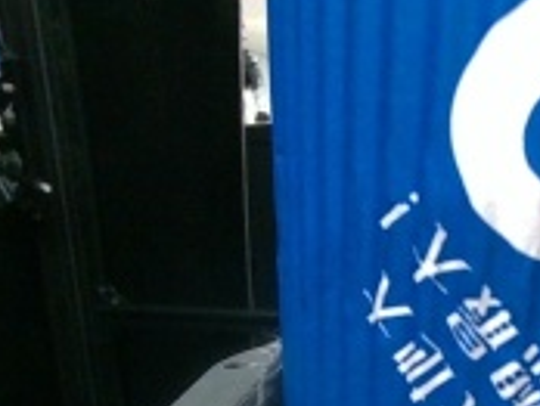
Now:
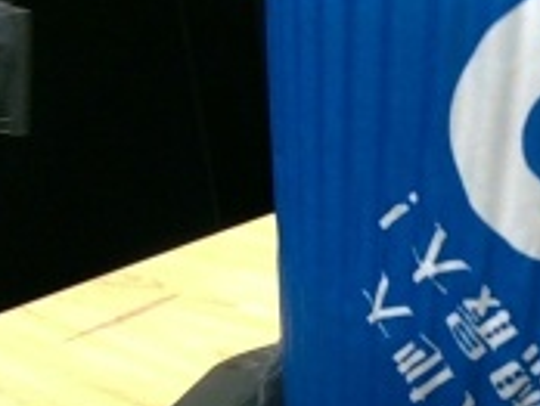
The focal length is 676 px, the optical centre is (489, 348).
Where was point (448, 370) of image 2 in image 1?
moved
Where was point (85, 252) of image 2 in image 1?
out of view
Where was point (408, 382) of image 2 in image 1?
moved
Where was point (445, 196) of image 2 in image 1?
moved
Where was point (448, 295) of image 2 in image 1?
moved
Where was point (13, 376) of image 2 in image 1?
out of view
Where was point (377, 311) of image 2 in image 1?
moved
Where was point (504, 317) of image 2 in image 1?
moved
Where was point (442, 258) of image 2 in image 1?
moved
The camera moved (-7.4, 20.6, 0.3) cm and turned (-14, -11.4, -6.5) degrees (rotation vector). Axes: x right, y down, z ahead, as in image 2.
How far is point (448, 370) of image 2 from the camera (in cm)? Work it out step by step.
Match in image 1: it moved, so can't triangulate
Estimated depth ≈ 5.9 cm
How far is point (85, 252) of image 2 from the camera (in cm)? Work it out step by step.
Match in image 1: out of view, so can't triangulate
Estimated depth ≈ 116.3 cm
